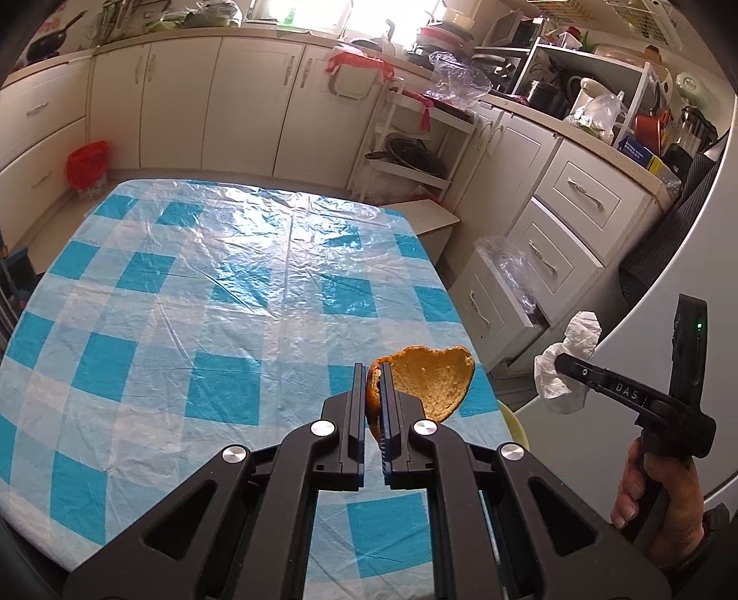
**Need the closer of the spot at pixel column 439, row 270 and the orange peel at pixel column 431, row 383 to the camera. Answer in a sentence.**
I'd say the orange peel at pixel column 431, row 383.

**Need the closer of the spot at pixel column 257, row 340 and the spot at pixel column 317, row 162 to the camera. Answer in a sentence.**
I'd say the spot at pixel column 257, row 340.

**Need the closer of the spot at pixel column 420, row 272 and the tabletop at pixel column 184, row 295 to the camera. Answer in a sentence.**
I'd say the tabletop at pixel column 184, row 295.

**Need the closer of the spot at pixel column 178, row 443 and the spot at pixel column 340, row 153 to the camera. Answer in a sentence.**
I'd say the spot at pixel column 178, row 443.

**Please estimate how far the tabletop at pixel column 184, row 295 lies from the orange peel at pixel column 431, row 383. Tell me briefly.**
Around 0.228 m.

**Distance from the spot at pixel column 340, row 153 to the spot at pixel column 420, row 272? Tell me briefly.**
Just about 1.058 m.

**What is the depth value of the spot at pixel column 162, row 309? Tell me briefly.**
Close to 0.206 m.

